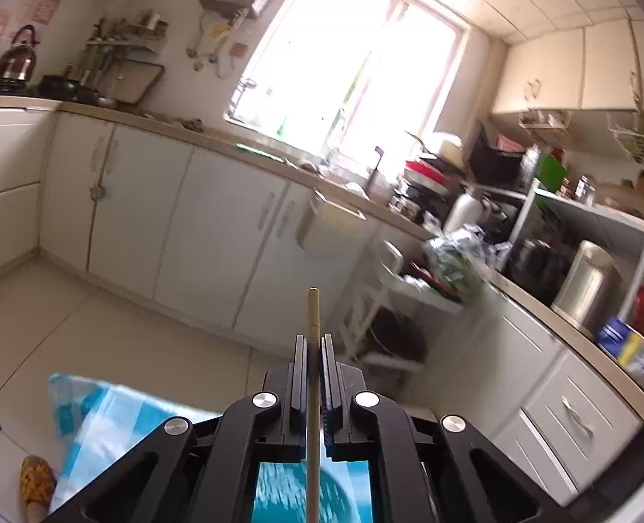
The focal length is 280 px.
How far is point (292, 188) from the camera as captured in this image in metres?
0.987

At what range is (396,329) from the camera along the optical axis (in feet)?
3.594

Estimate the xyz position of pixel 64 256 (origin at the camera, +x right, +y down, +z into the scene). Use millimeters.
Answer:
(-1218, -39, 934)

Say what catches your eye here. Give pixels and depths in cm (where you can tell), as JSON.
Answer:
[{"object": "cluttered counter", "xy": [540, 268], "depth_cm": 88.1}, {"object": "teal cut-out basket", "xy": [282, 517]}, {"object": "wooden chopstick", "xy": [313, 314]}]

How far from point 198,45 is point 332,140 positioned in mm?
984

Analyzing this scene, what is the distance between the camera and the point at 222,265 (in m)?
1.062

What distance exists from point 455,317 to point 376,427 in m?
1.079

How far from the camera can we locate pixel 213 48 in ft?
3.855

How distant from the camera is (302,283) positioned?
112.6 centimetres

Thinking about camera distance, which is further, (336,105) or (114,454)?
(336,105)

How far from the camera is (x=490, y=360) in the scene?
768 millimetres

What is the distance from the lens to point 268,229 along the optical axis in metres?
1.035

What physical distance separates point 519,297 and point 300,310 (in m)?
0.843

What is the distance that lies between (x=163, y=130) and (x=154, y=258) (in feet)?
1.667

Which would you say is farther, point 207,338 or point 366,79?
point 366,79

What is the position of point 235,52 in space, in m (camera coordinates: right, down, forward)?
(-0.462, -1.175, 1.214)

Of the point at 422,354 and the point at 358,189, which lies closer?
the point at 422,354

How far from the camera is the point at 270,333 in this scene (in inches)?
47.15
